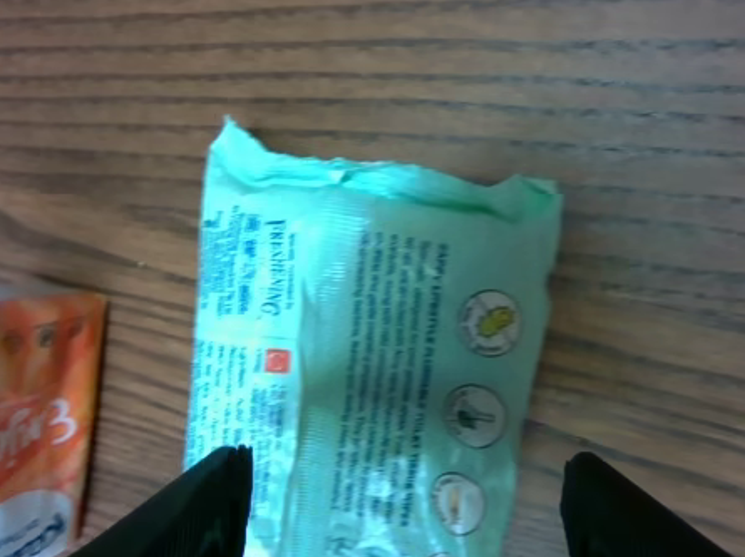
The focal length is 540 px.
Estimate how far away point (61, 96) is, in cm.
14.5
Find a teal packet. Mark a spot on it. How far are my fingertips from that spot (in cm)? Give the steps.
Where the fingertips would meet: at (409, 477), depth ≈ 9.5 cm
Teal packet: at (375, 261), depth ≈ 10.5 cm
Forward = object depth - fingertip depth = 10.5 - 9.5 = 1.0 cm
Right of the fingertips ≈ -0.6 cm
Down from the fingertips ≈ -3.8 cm
Total distance = √(forward² + right² + down²) = √(1.0² + (-0.6)² + (-3.8)²) = 4.0 cm
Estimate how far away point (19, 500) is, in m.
0.132
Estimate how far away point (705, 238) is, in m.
0.116
